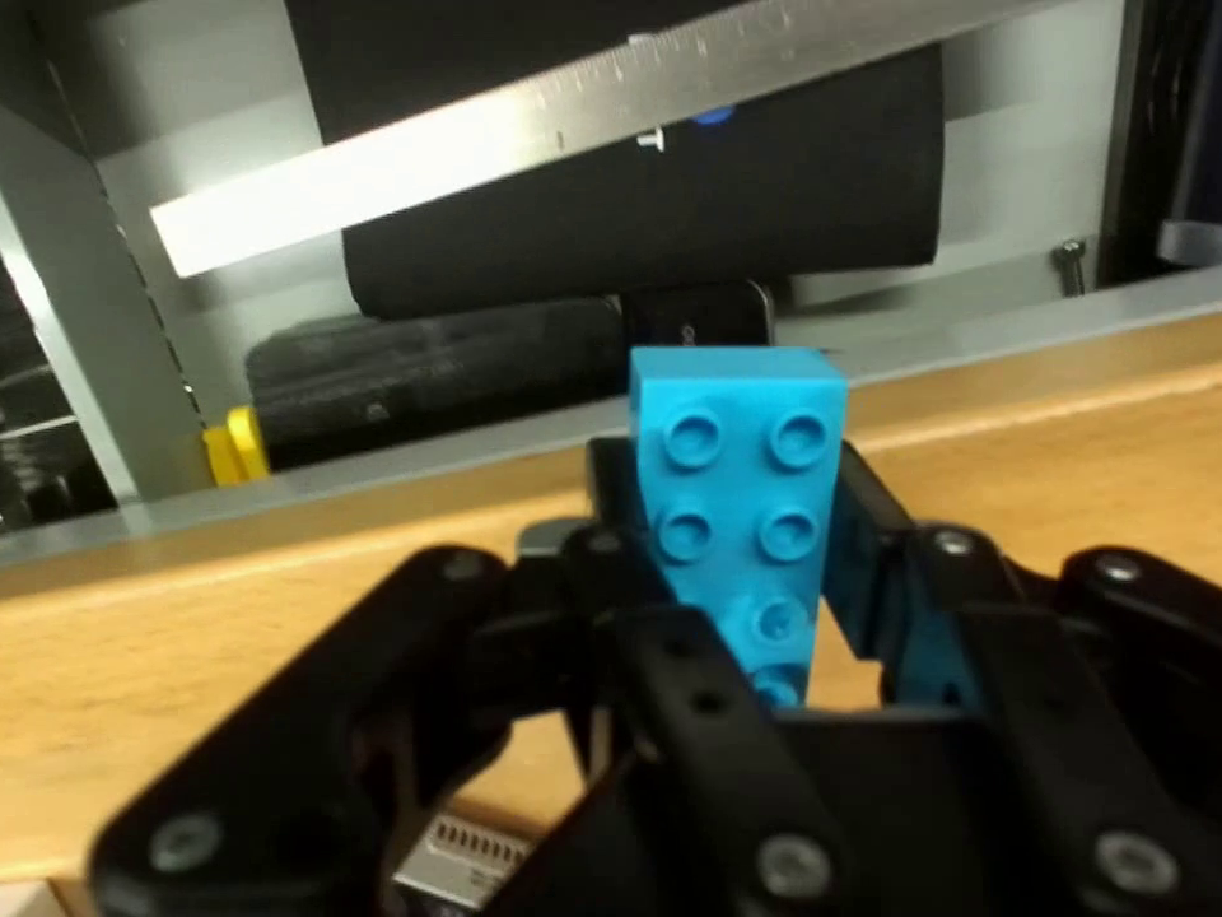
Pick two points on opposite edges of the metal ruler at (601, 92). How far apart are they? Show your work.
Real size ≈ 2.7 cm
Opposite edges: (590, 55), (617, 140)
Apparent size = √((617 - 590)² + (140 - 55)²) = 89 px
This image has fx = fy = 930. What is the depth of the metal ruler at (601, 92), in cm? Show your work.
Distance = focal length · real size / apparent size = 930 · 2.7 / 89 = 28.2 cm
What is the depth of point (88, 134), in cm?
36.7
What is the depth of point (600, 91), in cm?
29.4
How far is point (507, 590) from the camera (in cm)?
12.0
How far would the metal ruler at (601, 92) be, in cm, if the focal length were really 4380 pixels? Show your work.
Distance = focal length · real size / apparent size = 4380 · 2.7 / 89 = 132.9 cm
